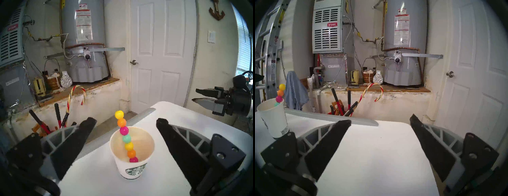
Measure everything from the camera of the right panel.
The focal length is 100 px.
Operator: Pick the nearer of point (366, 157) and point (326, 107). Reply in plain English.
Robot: point (366, 157)
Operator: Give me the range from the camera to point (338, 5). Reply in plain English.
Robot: About 85.0 centimetres from the camera.
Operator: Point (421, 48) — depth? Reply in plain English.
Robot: 122.4 centimetres from the camera.
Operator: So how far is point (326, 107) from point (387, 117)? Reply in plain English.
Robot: 82.7 centimetres or so.
